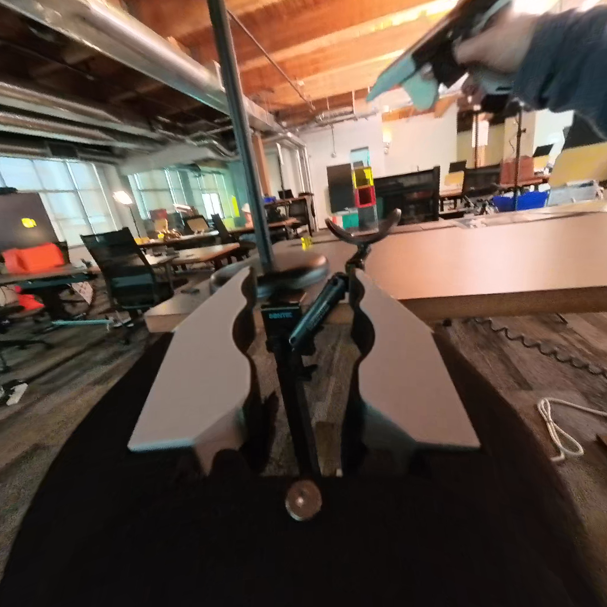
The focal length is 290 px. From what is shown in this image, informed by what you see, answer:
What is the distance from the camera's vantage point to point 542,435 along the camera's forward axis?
110.4cm

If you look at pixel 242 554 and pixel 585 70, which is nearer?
pixel 242 554

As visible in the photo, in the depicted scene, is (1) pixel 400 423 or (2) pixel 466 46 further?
(2) pixel 466 46

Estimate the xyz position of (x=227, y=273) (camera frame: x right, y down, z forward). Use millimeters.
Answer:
(-147, -58, 567)

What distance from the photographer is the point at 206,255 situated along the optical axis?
266.7cm

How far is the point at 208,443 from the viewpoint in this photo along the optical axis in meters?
0.064

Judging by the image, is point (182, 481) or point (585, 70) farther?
point (585, 70)

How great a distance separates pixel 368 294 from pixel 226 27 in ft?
1.892

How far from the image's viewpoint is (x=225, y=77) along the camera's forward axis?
1.584ft

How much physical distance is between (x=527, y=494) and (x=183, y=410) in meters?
0.073

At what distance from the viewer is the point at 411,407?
0.231ft

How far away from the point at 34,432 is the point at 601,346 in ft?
10.275

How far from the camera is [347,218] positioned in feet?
7.407

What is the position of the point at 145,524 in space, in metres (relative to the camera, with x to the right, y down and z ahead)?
(-0.025, 0.036, 0.048)

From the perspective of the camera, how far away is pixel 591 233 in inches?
20.96

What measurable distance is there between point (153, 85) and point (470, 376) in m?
6.424

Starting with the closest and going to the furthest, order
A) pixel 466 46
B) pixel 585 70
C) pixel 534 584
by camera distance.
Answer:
pixel 534 584, pixel 585 70, pixel 466 46

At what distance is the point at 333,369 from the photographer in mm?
1759

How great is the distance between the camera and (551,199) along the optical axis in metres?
1.906

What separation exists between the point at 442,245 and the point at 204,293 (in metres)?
0.516

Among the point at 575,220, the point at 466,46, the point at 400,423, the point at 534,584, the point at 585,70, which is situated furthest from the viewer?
the point at 575,220

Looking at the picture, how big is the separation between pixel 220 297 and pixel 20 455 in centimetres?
210.3

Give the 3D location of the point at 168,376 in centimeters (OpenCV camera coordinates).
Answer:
(-3.6, 1.9, 7.8)
